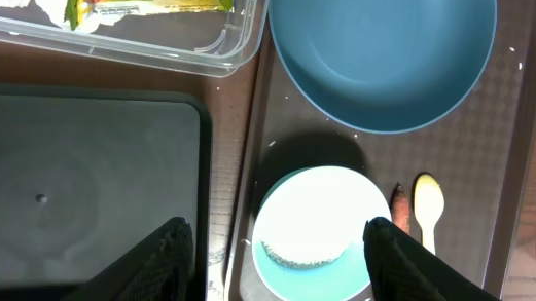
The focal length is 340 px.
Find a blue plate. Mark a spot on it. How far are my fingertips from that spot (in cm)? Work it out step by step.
Where the fingertips would meet: at (273, 234), depth ≈ 9.5 cm
Blue plate: at (384, 9), depth ≈ 31.6 cm
Forward = object depth - fingertip depth = 31.6 - 9.5 = 22.1 cm
Right of the fingertips ≈ 10.3 cm
Down from the fingertips ≈ -13.5 cm
Total distance = √(forward² + right² + down²) = √(22.1² + 10.3² + (-13.5)²) = 27.9 cm
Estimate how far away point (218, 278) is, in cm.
30.5
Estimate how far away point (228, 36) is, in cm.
28.9
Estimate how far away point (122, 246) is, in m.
0.28
